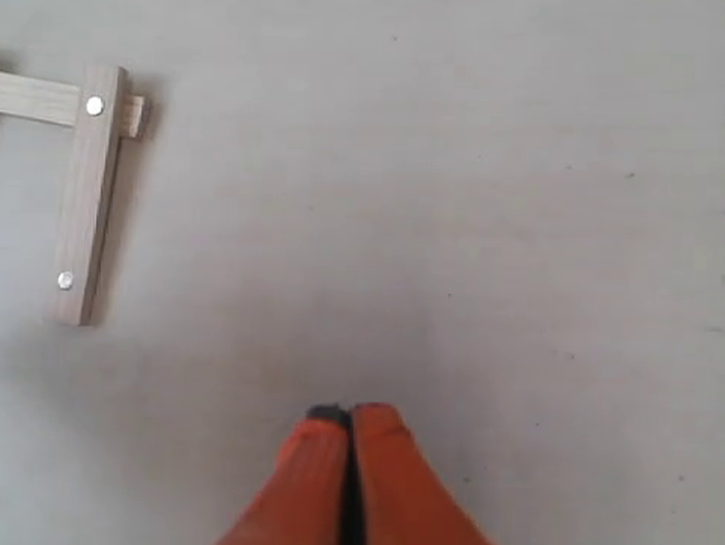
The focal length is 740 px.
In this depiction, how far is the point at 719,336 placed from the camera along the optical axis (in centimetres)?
26.0

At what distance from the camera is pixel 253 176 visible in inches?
12.06

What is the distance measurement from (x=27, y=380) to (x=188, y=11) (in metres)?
0.17

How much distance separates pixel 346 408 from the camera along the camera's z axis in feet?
0.93

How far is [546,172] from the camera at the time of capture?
11.03 inches

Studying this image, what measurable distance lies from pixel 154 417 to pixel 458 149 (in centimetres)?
16.2

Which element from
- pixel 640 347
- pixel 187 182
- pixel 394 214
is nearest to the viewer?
pixel 640 347

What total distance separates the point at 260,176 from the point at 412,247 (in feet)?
0.23

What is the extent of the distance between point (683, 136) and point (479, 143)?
73 mm

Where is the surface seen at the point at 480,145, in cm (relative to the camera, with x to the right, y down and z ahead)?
(4.6, -4.9, 28.7)

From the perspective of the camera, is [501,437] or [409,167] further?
[409,167]

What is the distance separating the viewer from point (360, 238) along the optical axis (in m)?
0.29

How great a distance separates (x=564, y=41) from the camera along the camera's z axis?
0.938 feet

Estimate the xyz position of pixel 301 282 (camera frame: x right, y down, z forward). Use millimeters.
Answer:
(-24, 4, 296)

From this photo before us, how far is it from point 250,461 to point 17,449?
4.04 inches

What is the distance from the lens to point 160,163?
1.038ft

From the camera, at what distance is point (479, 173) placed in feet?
0.94

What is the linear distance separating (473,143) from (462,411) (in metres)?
0.10

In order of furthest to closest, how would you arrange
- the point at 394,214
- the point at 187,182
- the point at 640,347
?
the point at 187,182, the point at 394,214, the point at 640,347

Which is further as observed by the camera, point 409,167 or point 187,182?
point 187,182

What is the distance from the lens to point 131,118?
314mm

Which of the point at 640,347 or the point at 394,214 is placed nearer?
the point at 640,347

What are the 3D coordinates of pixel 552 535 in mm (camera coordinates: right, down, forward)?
(67, 92, 263)
